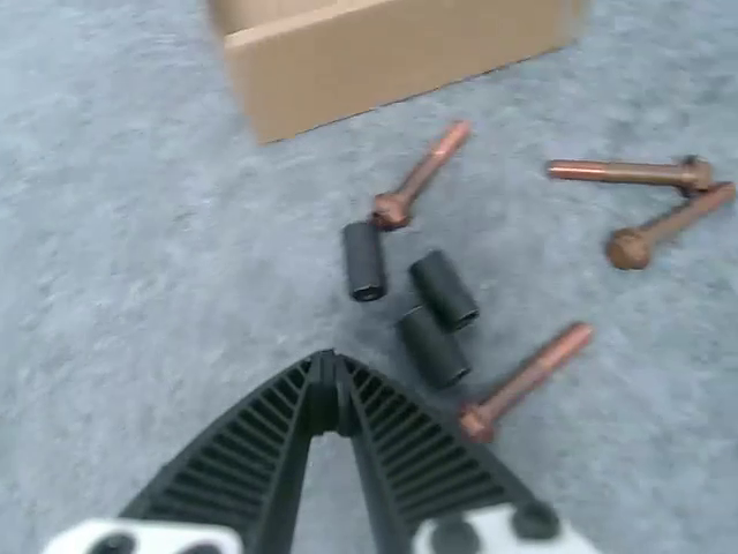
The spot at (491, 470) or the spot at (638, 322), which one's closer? the spot at (491, 470)
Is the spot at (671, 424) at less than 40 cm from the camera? yep
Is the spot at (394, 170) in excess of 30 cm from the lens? nope
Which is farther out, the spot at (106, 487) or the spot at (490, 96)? the spot at (490, 96)
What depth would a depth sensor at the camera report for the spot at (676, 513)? approx. 19.9 cm
